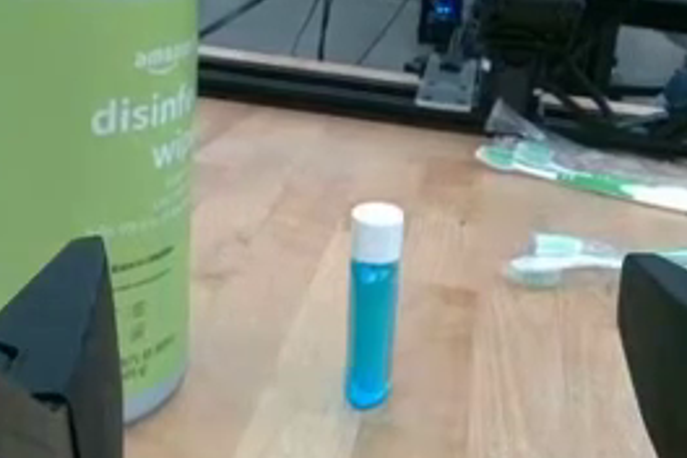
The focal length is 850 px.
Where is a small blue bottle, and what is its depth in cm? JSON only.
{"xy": [373, 305], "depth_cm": 36.5}
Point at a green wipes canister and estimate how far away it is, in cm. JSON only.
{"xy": [58, 128], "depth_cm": 29.5}
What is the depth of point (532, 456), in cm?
36.2
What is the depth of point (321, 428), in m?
0.365
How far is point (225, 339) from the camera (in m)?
0.422
